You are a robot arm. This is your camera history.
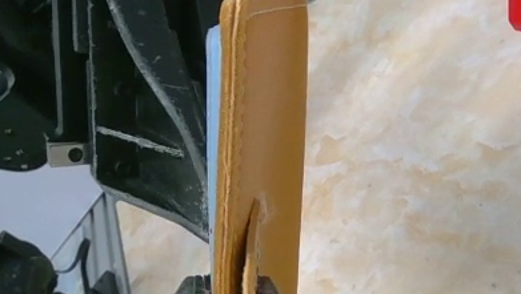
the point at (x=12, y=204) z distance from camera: 78.9 centimeters
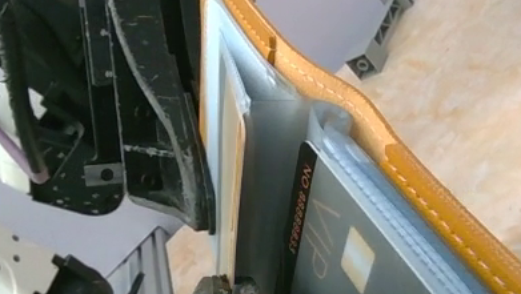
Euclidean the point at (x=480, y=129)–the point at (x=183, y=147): 34.0 centimeters
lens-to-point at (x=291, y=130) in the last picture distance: 12.6 centimeters
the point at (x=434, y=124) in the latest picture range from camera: 53.0 centimeters
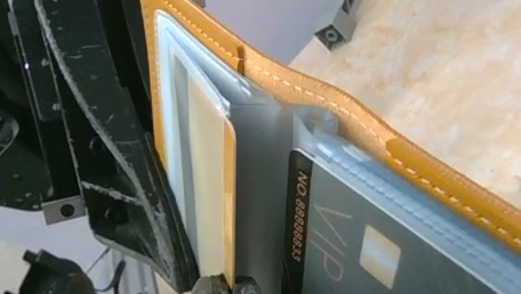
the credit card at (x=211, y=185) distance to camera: 14.9 centimeters
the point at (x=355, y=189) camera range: 10.7 centimeters
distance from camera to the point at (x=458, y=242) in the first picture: 31.0 centimeters
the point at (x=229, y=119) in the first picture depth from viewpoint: 11.6 centimeters
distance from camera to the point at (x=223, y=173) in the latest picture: 13.8 centimeters
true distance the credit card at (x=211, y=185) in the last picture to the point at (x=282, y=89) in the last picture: 3.5 centimeters
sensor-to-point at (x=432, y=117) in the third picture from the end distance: 38.6 centimeters
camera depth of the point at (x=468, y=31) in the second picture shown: 60.4 centimeters
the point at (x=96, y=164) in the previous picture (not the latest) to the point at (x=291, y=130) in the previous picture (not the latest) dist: 15.9 centimeters
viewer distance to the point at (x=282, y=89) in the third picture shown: 12.9 centimeters
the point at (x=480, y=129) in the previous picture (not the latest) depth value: 47.6 centimeters
